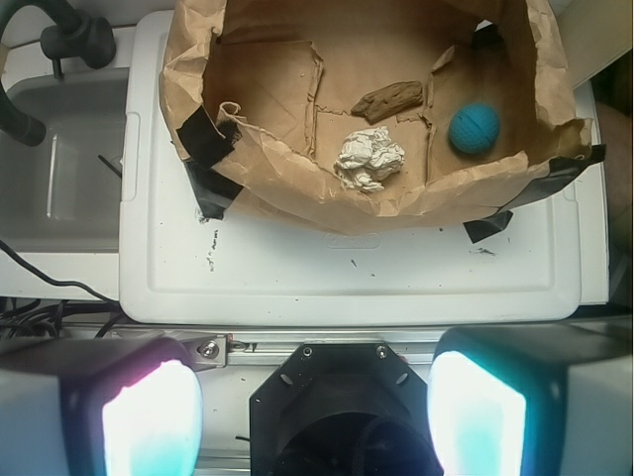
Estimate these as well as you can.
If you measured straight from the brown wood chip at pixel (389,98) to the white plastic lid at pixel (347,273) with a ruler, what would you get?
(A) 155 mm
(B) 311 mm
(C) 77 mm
A
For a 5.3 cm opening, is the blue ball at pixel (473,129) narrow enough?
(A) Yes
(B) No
A
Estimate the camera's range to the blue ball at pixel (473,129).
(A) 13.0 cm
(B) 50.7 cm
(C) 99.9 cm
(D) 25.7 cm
D
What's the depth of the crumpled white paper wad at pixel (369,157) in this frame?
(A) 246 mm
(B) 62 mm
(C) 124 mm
A
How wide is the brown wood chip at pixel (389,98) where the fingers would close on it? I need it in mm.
24 mm.
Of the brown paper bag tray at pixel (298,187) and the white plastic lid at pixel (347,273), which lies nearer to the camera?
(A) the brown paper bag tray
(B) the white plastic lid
A
